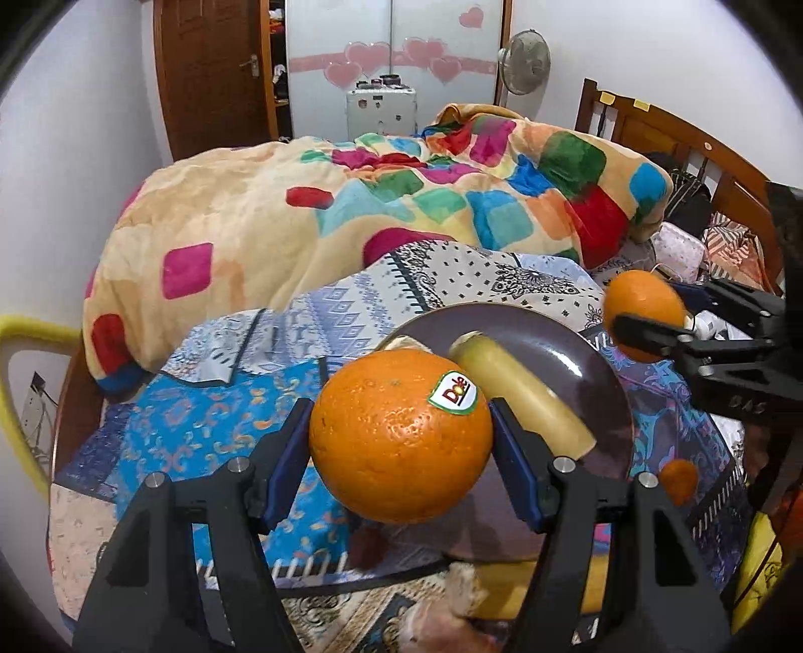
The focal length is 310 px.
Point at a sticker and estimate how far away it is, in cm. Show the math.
Position in the image: (455, 393)
Endpoints: (438, 382), (475, 406)
Size in pixels = √((475 − 438)² + (406 − 382)²) = 44 px
True size ≈ 1.4 cm
Depth = focal length × true size / size in pixels = 310 × 1.4 / 44 = 9.9 cm
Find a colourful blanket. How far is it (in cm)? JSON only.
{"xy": [221, 232], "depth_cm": 39.6}
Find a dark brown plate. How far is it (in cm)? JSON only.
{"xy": [481, 529], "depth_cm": 13.6}
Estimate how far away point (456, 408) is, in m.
0.091
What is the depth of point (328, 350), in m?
0.334
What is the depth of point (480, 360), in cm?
19.3
